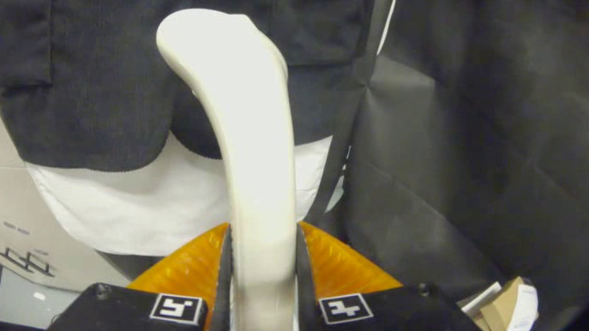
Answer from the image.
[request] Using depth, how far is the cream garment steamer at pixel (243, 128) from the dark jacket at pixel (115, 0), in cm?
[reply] 14.3 centimeters
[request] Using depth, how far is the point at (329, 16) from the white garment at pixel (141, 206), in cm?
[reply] 27.6 centimeters
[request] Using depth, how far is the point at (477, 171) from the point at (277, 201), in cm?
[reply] 74.6 centimeters
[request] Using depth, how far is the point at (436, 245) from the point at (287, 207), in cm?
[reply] 93.1 centimeters
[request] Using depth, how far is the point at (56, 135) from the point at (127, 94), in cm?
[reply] 8.1 centimeters
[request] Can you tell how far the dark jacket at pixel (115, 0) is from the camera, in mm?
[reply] 124 millimeters
